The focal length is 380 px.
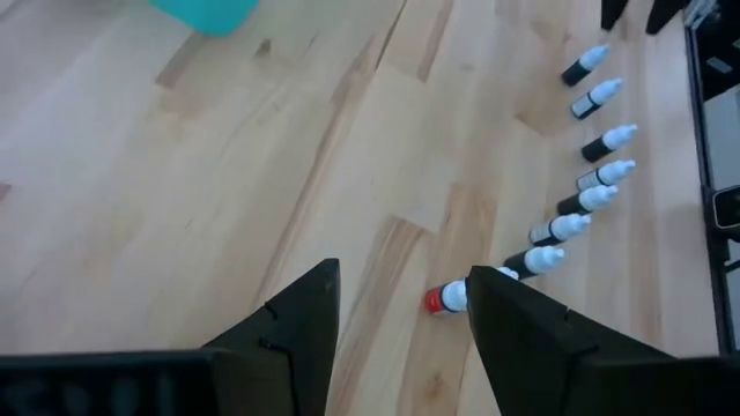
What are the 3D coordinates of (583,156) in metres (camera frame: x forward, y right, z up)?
(0.350, 0.198, 0.052)

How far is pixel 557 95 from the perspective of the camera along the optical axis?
1.216ft

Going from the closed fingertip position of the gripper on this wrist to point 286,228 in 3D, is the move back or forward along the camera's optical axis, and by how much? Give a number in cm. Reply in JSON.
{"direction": "forward", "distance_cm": 12.8}

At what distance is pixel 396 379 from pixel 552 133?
0.26 m

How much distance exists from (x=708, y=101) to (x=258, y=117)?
54.3cm

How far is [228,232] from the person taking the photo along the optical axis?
8.87 inches

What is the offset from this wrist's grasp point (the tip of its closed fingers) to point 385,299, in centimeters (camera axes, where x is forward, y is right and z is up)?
(13.2, -0.2, -3.8)

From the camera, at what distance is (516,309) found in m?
0.08

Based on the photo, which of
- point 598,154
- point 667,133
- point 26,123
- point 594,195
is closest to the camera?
point 26,123

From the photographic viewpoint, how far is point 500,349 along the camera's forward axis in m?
0.09

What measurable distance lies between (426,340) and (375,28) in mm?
258

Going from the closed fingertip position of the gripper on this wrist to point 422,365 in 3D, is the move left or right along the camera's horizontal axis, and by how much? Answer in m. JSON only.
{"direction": "right", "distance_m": 0.021}

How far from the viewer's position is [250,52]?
275mm

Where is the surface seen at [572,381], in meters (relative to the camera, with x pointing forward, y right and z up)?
(0.061, 0.033, -0.028)

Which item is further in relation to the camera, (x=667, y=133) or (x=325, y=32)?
(x=667, y=133)

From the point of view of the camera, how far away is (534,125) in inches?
13.54

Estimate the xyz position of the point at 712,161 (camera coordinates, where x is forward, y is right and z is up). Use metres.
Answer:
(0.415, 0.381, 0.056)

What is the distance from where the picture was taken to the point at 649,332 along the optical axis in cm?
30.1

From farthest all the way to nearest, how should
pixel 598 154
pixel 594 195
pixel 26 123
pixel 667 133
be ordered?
pixel 667 133 → pixel 598 154 → pixel 594 195 → pixel 26 123

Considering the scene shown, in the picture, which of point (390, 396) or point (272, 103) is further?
point (272, 103)

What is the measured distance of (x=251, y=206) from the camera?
235mm

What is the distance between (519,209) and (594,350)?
10.14 inches

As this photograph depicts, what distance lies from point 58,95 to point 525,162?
0.34 metres

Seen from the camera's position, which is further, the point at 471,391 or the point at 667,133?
the point at 667,133

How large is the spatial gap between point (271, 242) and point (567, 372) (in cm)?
19.4

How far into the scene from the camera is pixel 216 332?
205mm

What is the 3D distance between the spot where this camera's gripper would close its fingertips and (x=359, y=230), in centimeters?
14.4
